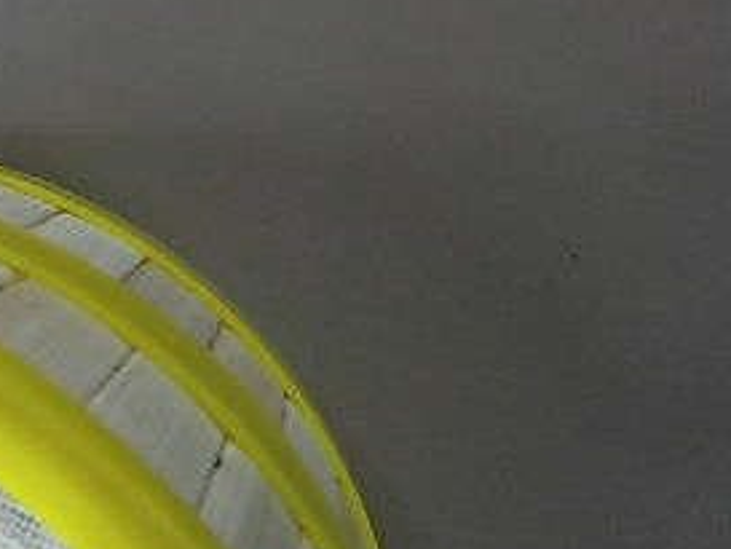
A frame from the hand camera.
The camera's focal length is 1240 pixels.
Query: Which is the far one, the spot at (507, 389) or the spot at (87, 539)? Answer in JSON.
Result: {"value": "spot at (507, 389)"}
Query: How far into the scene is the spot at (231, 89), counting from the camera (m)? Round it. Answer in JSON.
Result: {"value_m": 0.23}
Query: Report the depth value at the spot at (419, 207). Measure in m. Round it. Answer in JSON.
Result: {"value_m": 0.24}
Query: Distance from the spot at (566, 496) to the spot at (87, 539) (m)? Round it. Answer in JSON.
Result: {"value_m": 0.14}
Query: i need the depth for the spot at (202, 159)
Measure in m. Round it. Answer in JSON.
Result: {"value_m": 0.24}
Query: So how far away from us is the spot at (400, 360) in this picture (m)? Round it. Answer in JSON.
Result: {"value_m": 0.24}
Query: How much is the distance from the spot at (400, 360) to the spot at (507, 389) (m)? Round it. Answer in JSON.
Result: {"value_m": 0.02}
